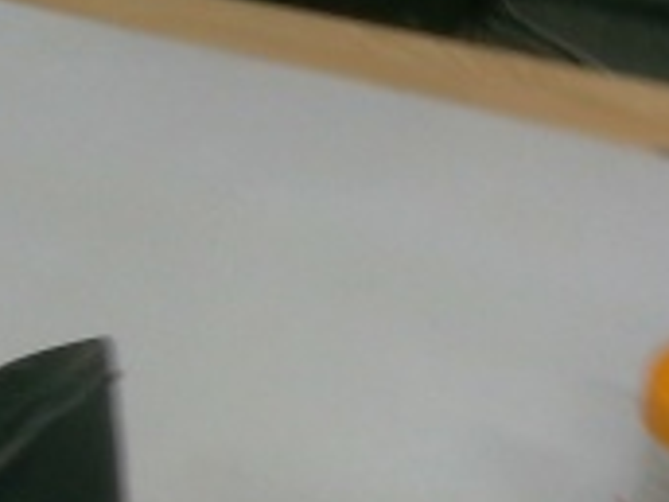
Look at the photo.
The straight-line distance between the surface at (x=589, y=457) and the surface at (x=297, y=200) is 19.1 cm.
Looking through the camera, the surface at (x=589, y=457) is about 27.7 cm away.
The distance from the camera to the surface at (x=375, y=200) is 40.1 cm.
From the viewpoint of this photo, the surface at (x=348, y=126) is 45.3 cm away.
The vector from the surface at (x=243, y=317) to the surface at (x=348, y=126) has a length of 14.5 cm.
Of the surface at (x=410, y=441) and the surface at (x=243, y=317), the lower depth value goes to the surface at (x=410, y=441).
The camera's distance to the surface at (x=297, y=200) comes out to 40.8 cm.
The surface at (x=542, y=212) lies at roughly 38.1 cm from the camera.
